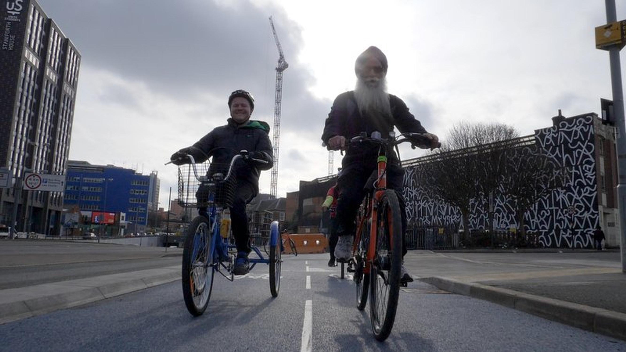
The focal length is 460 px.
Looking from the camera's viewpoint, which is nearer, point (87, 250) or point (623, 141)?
point (623, 141)

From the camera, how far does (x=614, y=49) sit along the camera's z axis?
9148 mm

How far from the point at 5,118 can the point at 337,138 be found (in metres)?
78.1

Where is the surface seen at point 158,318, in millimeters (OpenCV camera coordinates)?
(-1244, 1153, 3719)

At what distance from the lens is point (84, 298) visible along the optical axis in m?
4.71

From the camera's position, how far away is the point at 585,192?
33.7 meters

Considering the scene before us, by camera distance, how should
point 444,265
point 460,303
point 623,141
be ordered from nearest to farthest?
point 460,303
point 623,141
point 444,265

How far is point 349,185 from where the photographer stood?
13.2 ft

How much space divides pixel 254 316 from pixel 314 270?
240 inches

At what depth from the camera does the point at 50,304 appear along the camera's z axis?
4219mm

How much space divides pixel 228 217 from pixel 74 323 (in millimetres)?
1823

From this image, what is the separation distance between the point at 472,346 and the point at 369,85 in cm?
232

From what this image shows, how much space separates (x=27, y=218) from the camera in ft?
239

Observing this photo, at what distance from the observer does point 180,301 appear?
477 cm

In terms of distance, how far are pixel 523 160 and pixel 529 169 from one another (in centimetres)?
69

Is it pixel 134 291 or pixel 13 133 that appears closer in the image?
pixel 134 291

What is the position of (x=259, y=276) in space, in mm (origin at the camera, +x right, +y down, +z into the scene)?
(-949, 1783, 8148)

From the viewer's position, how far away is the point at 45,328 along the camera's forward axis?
10.9ft

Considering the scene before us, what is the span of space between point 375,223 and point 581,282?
415 centimetres

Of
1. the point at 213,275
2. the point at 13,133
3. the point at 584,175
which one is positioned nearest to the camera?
the point at 213,275

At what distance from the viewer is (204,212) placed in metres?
4.19

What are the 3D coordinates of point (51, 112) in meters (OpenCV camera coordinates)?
(-44.97, -10.83, 79.19)

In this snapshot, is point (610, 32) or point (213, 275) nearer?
point (213, 275)
